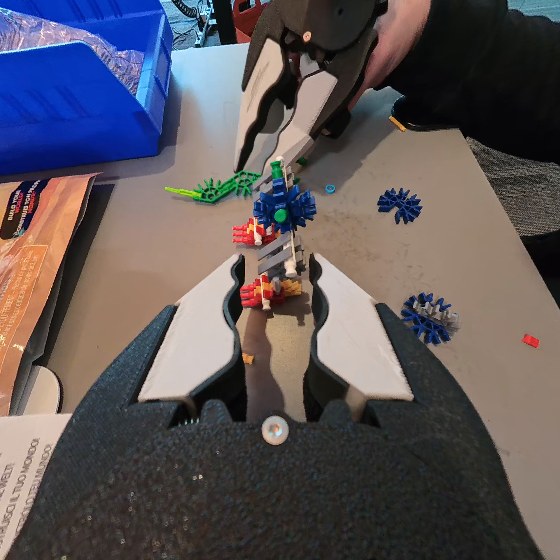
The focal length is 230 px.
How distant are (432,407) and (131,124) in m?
0.31

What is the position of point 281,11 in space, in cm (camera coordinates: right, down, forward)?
(0.1, -19.9, 17.4)

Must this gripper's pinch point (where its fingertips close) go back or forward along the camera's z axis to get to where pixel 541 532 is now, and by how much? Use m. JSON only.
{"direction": "back", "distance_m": 0.021}

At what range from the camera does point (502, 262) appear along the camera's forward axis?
0.20 metres

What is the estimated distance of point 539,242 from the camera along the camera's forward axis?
0.27 m

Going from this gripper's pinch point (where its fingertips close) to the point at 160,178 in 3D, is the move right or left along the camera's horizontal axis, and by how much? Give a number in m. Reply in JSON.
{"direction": "left", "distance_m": 0.129}

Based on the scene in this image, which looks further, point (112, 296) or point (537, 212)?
point (537, 212)

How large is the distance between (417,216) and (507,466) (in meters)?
0.19

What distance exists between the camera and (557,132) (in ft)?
0.75

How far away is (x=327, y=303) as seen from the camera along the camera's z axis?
0.09 m

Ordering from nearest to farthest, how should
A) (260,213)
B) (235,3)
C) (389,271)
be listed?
(260,213) → (389,271) → (235,3)

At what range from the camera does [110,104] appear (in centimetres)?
20.8

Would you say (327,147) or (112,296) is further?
(327,147)

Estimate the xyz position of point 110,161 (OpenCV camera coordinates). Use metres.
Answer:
(-0.193, -0.135, 0.267)

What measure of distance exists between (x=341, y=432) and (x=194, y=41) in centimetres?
261.4

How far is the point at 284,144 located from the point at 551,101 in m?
0.25

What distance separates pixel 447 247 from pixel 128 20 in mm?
457

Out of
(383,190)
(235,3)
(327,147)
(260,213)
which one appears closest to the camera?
(260,213)

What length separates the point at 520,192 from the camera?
3.609 feet

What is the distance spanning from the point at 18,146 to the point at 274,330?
0.32 meters

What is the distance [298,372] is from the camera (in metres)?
0.17

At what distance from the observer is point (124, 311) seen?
0.20m

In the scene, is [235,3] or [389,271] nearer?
[389,271]

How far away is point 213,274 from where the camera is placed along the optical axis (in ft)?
0.37

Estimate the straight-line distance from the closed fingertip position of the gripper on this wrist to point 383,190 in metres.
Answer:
0.15

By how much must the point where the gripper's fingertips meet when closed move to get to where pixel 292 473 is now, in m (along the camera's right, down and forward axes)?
(0.002, 0.052, -0.107)

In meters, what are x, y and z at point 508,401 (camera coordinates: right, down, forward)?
(0.151, 0.081, 0.156)
